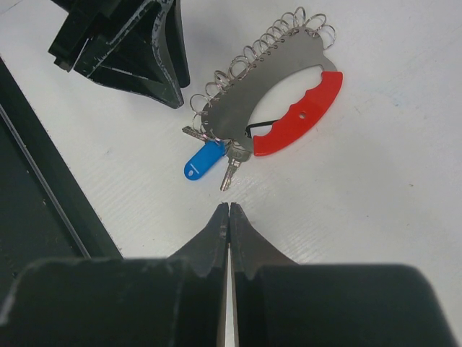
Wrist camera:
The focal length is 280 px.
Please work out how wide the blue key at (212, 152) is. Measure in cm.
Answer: About 2.0 centimeters across.
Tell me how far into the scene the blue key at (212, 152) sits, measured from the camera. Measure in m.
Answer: About 0.272 meters.
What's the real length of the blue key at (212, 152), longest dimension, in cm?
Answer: I'd guess 4.8 centimeters.
